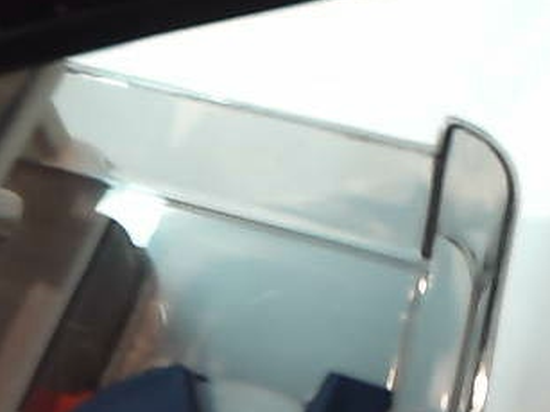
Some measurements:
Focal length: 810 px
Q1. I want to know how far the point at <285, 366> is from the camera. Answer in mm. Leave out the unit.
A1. 243

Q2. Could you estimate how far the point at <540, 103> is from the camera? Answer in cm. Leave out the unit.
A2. 29.0

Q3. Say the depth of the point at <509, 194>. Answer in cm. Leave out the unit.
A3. 15.6

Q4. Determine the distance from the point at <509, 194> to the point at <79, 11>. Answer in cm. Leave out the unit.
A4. 9.3

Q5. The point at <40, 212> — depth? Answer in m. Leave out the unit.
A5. 0.209

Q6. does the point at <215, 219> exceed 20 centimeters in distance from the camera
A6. Yes

